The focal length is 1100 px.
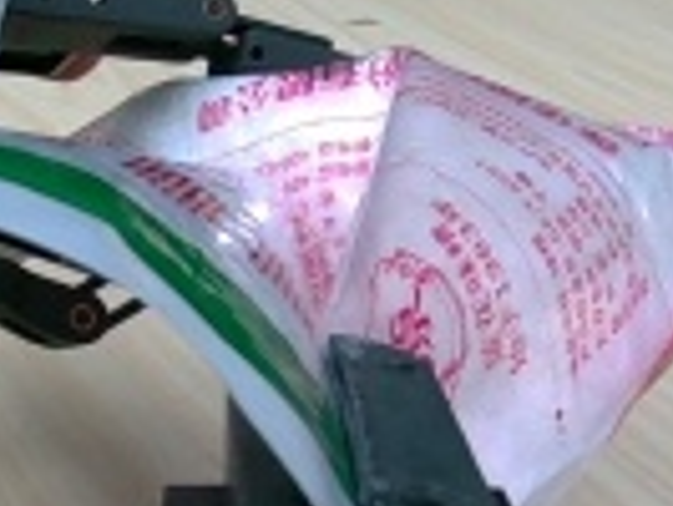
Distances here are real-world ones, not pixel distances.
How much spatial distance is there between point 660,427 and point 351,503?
24.2 centimetres

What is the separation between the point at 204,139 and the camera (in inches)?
7.96

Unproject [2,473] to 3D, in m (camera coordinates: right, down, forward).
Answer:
(-0.091, 0.060, 0.289)

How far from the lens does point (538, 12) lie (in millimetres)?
525

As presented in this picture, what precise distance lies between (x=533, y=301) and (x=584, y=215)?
0.62 inches

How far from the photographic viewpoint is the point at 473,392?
0.518 ft

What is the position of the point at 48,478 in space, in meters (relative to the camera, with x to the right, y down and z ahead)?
(-0.078, 0.061, 0.287)

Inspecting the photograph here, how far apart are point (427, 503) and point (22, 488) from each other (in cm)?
22.7

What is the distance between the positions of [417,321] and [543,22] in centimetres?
38.9

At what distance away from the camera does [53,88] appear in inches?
18.48

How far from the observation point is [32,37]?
8.12 inches

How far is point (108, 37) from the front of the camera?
0.21m

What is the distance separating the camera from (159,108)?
0.21 meters

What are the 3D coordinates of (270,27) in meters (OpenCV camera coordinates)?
(-0.013, -0.044, 0.221)

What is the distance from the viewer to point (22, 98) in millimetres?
462

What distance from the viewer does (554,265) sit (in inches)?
6.43
